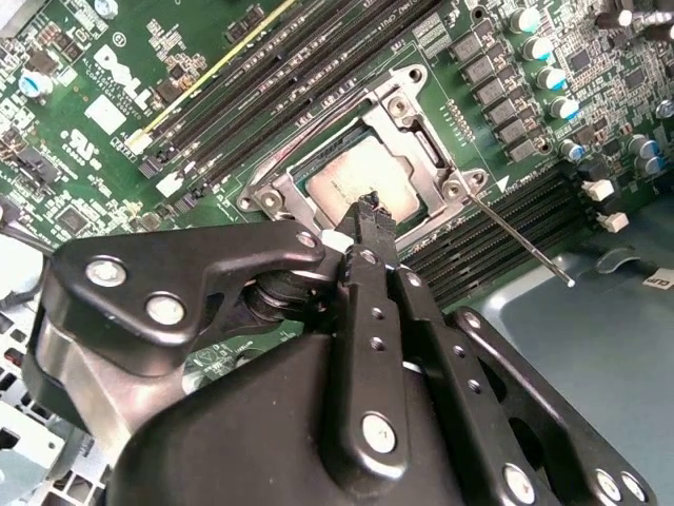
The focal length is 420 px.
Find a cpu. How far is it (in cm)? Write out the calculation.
Pixel: (358, 179)
Opposite edges: (330, 218), (405, 163)
Span in pixels = √((405 − 330)² + (218 − 163)²) = 93 px
Physical span ≈ 4.2 cm
Distance from the camera = focal length × physical span ÷ span in pixels = 420 × 4.2 ÷ 93 = 19.0 cm
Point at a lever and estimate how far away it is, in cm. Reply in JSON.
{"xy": [527, 242], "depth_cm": 15.3}
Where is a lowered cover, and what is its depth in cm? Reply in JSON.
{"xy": [418, 125], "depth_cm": 18.3}
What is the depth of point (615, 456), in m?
0.090
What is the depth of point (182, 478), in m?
0.051
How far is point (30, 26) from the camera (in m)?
0.161
